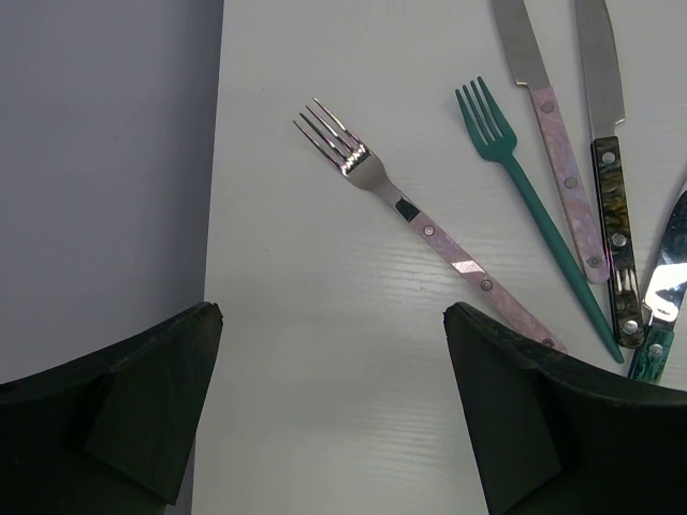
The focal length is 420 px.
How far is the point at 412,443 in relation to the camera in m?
0.254

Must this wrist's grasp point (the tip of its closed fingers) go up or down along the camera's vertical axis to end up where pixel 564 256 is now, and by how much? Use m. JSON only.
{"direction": "up", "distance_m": 0.020}

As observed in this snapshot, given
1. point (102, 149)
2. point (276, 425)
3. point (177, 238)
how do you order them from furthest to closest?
point (102, 149)
point (177, 238)
point (276, 425)

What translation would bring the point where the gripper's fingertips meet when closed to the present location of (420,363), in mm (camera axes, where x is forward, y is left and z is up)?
(107, -51, -45)

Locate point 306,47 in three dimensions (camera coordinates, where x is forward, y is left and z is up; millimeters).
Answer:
(296, 28, 153)

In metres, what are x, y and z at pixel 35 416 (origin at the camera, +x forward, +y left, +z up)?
(0.063, 0.047, -0.023)

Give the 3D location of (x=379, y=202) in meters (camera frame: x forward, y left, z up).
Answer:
(0.271, -0.021, 0.040)

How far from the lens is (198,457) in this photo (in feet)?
0.980

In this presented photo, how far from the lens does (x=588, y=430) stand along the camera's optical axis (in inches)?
2.42

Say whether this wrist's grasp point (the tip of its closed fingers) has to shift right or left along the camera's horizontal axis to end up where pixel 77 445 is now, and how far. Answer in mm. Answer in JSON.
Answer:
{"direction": "left", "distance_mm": 41}

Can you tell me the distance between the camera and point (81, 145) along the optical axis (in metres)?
0.355

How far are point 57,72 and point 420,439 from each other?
426mm

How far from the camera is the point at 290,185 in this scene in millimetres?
291

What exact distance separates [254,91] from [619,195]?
0.807 feet

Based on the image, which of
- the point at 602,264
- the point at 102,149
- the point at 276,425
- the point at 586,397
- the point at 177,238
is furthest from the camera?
the point at 102,149

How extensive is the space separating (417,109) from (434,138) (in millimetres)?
23

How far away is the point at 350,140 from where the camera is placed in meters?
0.278

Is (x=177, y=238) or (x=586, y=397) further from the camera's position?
(x=177, y=238)

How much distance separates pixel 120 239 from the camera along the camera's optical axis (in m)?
0.334

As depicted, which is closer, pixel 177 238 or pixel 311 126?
pixel 311 126

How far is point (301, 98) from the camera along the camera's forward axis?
0.964ft

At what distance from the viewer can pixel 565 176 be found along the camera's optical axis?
235 mm

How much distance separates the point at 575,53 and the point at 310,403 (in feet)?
0.881

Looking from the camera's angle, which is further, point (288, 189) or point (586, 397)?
point (288, 189)

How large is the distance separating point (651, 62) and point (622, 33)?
0.024 m

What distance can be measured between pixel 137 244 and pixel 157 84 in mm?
128

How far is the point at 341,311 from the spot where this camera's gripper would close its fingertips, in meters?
0.125
